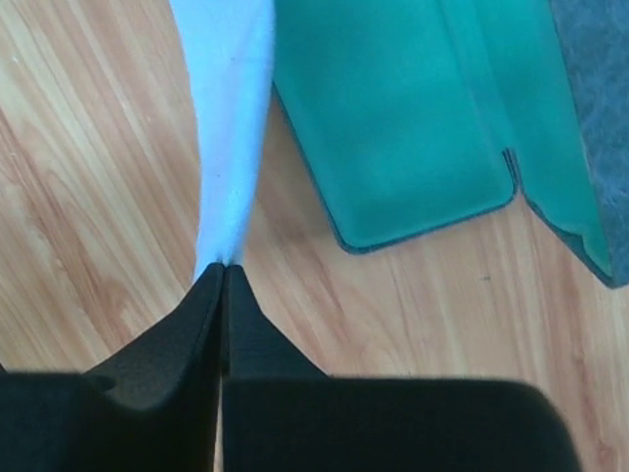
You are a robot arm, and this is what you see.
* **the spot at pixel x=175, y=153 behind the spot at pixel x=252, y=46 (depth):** 3.0 inches.
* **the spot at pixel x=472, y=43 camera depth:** 7.7 inches.
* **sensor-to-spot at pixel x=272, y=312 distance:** 10.0 inches.
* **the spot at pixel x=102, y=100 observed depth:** 8.4 inches.
